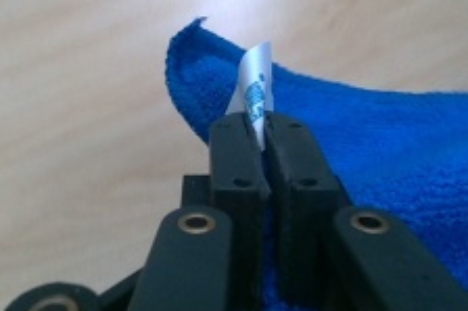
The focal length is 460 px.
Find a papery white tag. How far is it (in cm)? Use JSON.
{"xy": [251, 99], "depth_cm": 12.5}
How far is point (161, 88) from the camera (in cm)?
24.3
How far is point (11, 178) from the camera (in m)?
0.206
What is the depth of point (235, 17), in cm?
28.2
